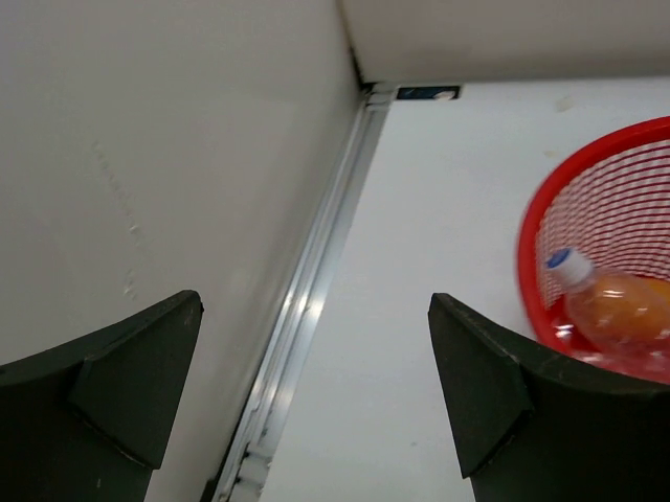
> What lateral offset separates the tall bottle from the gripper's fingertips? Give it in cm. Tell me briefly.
24.2cm right, more or less.
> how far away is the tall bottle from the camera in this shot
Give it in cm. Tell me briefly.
Roughly 33.7cm.
